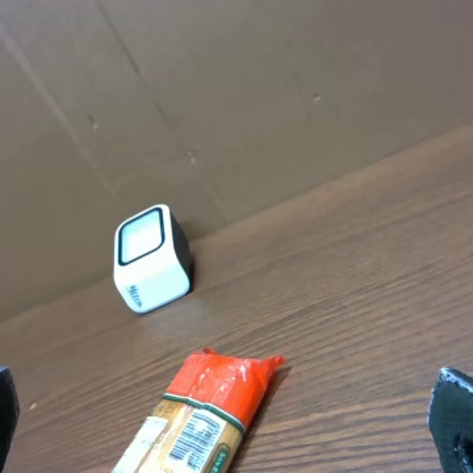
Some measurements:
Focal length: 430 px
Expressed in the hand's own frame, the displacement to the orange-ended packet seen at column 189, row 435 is 23 mm to the left, 179 mm down and 139 mm forward.
